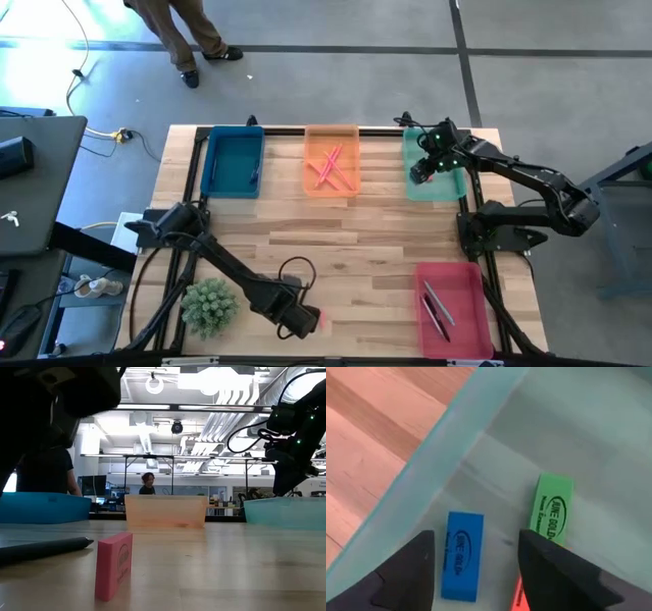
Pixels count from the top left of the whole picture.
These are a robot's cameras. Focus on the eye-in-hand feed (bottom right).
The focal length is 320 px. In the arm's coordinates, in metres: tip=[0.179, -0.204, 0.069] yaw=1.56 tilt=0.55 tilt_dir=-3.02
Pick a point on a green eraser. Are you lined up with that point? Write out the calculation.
Green eraser: pixel (551, 509)
Spot straight below the gripper: (480, 545)
Offset right in the picture: about 0.040 m
Offset up in the picture: about 0.020 m
Picture right, in the arm's axes = (cos(yaw), sin(yaw)) = (cos(1.56), sin(1.56)) = (0.011, 1.000)
Picture up, in the arm's axes = (-sin(yaw), cos(yaw)) = (-1.000, 0.011)
Move = offset right * picture right + offset up * picture up = 0.040 * (0.011, 1.000) + 0.020 * (-1.000, 0.011) = (-0.020, 0.040) m
Goal = tip + move = (0.179, -0.204) + (-0.020, 0.040) = (0.159, -0.164) m
Distance to move = sqrt((-0.020)^2 + 0.040^2) = 0.045 m
Lined up (within 0.02 m)? 0.045 >= 0.02, so no
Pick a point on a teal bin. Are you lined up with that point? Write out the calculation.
Teal bin: pixel (423, 512)
Spot straight below the gripper: (480, 545)
Offset right in the picture: about -0.033 m
Offset up in the picture: about 0.020 m
Picture right, in the arm's axes = (cos(yaw), sin(yaw)) = (cos(1.56), sin(1.56)) = (0.011, 1.000)
Picture up, in the arm's axes = (-sin(yaw), cos(yaw)) = (-1.000, 0.011)
Move = offset right * picture right + offset up * picture up = -0.033 * (0.011, 1.000) + 0.020 * (-1.000, 0.011) = (-0.020, -0.033) m
Goal = tip + move = (0.179, -0.204) + (-0.020, -0.033) = (0.159, -0.237) m
Distance to move = sqrt((-0.020)^2 + (-0.033)^2) = 0.039 m
Lined up (within 0.02 m)? 0.039 >= 0.02, so no
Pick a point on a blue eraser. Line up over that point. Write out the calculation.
Blue eraser: pixel (462, 556)
Spot straight below the gripper: (480, 545)
Offset right in the picture: about -0.010 m
Offset up in the picture: about -0.006 m
Picture right, in the arm's axes = (cos(yaw), sin(yaw)) = (cos(1.56), sin(1.56)) = (0.011, 1.000)
Picture up, in the arm's axes = (-sin(yaw), cos(yaw)) = (-1.000, 0.011)
Move = offset right * picture right + offset up * picture up = -0.010 * (0.011, 1.000) + (-0.006) * (-1.000, 0.011) = (0.006, -0.010) m
Goal = tip + move = (0.179, -0.204) + (0.006, -0.010) = (0.185, -0.214) m
Distance to move = sqrt(0.006^2 + (-0.010)^2) = 0.012 m
Already lined up (within 0.02 m)? 0.012 < 0.02, so yes
